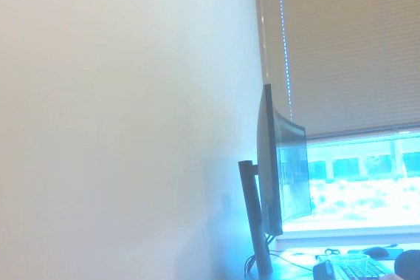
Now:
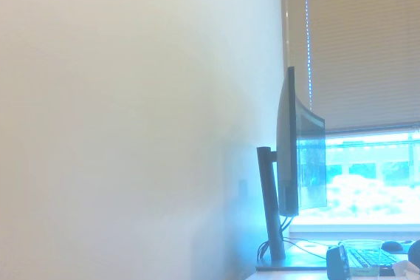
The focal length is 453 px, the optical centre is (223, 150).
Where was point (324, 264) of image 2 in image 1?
[311, 278]
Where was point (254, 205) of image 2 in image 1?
[238, 216]
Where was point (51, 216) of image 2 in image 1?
[24, 264]
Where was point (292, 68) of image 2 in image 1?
[269, 85]
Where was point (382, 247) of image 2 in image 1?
[368, 255]
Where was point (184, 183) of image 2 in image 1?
[166, 206]
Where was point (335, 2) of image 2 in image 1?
[310, 6]
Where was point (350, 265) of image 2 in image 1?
[338, 278]
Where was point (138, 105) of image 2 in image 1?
[113, 133]
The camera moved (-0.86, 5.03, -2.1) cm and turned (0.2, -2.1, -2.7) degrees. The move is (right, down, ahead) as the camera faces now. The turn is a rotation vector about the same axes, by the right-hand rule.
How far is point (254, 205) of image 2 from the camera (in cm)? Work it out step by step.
In image 1: (238, 216)
Lens distortion: small
Without the rotation = (238, 216) rotated by (-0.2, 2.1, 2.7) degrees = (251, 219)
Shift in y = 219 - 205 = 14 px
Pixels from centre = 219 - 150 = 69 px
Depth = (focal length * move down - pixels from centre * move ahead) / shift = (453 * 5.03 - 69 * (-2.1)) / 14 = (2278.59 - (-144.9)) / 14 = 2423.49 / 14 = 173.1 cm
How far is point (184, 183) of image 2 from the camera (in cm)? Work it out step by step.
In image 1: (166, 206)
Lens distortion: small
Without the rotation = (166, 206) rotated by (-0.2, 2.1, 2.7) degrees = (180, 205)
Shift in y = 205 - 183 = 22 px
Pixels from centre = 205 - 150 = 55 px
Depth = (focal length * move down - pixels from centre * move ahead) / shift = (453 * 5.03 - 55 * (-2.1)) / 22 = (2278.59 - (-115.5)) / 22 = 2394.09 / 22 = 108.8 cm
